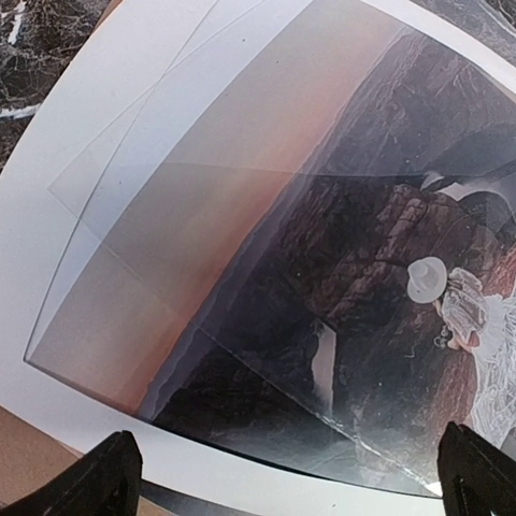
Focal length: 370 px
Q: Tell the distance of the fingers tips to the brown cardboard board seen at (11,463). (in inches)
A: Approximately 5.3 in.
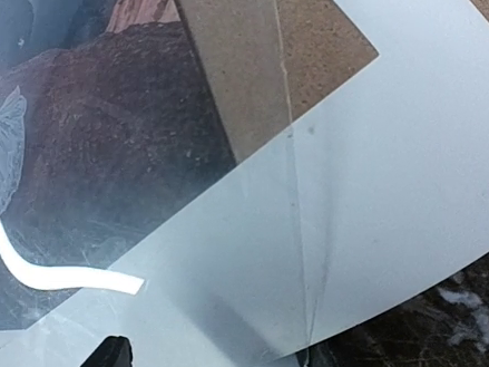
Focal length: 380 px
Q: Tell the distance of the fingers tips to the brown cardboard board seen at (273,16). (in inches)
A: Approximately 3.6 in.
